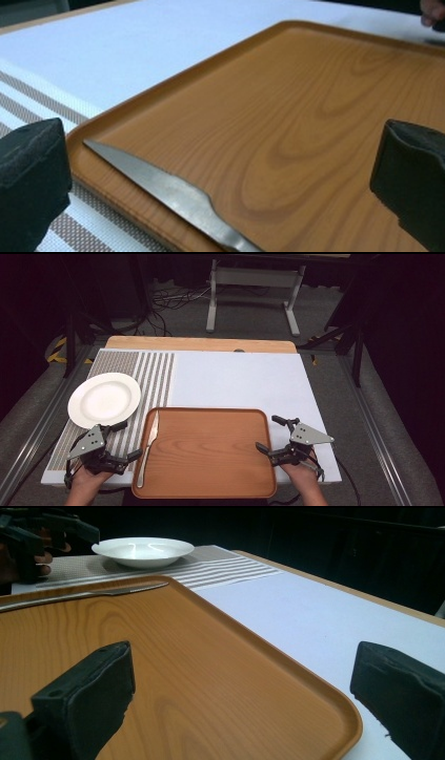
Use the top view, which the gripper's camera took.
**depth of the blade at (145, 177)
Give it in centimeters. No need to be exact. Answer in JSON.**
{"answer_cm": 18}

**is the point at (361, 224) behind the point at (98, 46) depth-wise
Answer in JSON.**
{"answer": false}

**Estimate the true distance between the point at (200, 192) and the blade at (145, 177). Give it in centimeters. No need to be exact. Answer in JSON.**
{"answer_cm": 3}

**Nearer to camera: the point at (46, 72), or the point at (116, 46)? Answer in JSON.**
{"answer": "point at (46, 72)"}

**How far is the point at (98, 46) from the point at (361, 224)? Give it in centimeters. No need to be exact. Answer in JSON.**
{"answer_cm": 34}

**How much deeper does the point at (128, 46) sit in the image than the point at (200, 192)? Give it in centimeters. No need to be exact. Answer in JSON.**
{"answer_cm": 20}

